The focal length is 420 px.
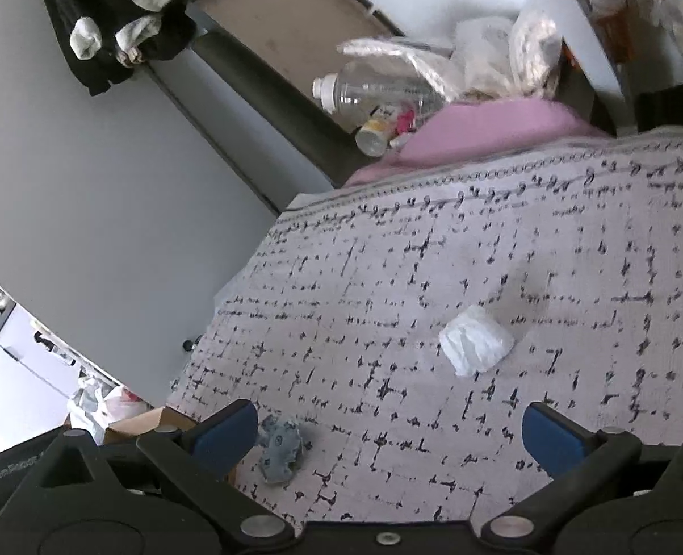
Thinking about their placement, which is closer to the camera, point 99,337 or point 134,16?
point 134,16

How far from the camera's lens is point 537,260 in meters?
0.305

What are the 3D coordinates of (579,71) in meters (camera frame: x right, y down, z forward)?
(0.340, -0.312, 0.500)

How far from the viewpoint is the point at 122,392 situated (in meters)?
1.355

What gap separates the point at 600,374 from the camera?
0.216 meters

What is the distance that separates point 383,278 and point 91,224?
123.8cm

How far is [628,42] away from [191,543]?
25.88 inches

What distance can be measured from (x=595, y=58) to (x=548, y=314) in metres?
0.363

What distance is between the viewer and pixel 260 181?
1.640 metres

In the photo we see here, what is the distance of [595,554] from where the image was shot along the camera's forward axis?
0.040 m

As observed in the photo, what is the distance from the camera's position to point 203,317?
1543mm

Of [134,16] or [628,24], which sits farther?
[134,16]

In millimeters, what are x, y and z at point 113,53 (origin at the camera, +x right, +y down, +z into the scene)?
(-734, -704, 1058)

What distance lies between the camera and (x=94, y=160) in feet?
4.096

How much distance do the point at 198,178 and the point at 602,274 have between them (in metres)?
1.525

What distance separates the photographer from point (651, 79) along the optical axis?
0.603 metres

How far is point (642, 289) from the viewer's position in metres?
0.232

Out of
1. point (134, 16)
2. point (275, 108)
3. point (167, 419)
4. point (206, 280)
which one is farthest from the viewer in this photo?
point (206, 280)

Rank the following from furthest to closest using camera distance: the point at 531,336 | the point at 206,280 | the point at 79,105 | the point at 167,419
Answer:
the point at 206,280 → the point at 79,105 → the point at 167,419 → the point at 531,336

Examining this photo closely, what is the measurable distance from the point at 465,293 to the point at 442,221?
0.102 m

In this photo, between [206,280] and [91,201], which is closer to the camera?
[91,201]

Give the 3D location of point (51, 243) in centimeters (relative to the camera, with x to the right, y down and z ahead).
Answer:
(-95.9, -12.5, 115.8)

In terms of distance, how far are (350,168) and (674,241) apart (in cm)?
57.3
